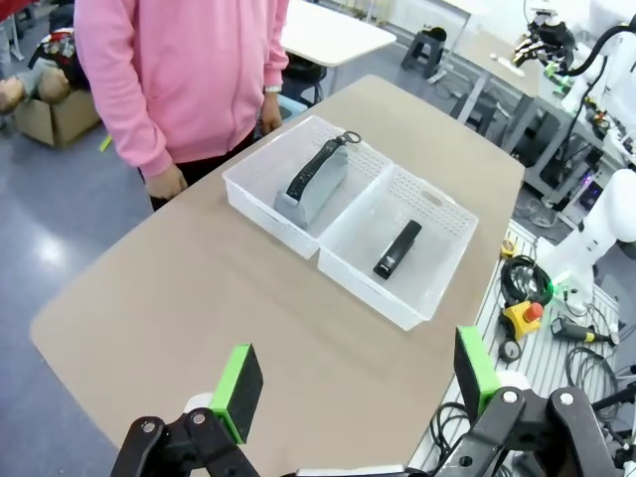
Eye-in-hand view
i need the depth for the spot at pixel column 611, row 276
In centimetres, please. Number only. 189.9
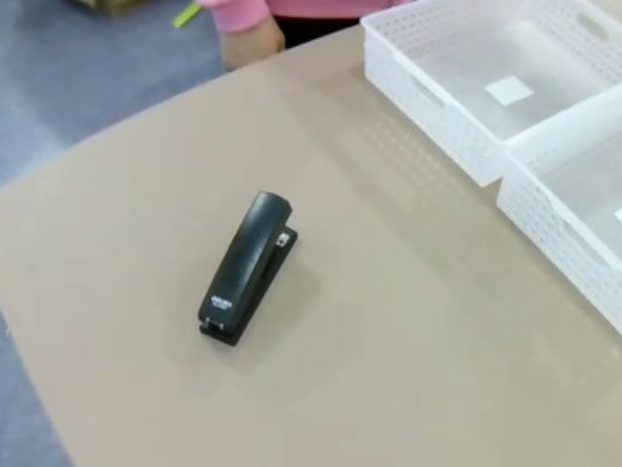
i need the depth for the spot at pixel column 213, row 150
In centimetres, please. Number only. 60.8
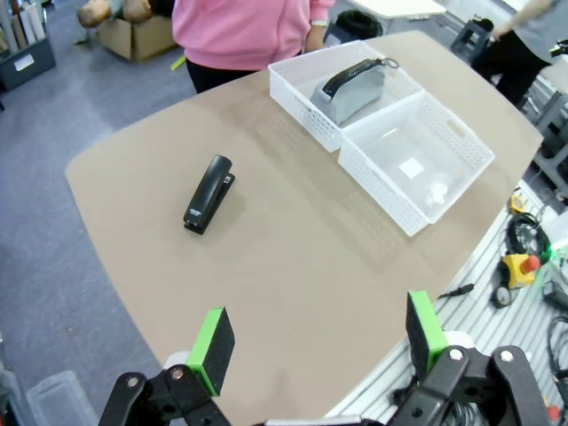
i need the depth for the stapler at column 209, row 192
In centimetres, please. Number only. 46.2
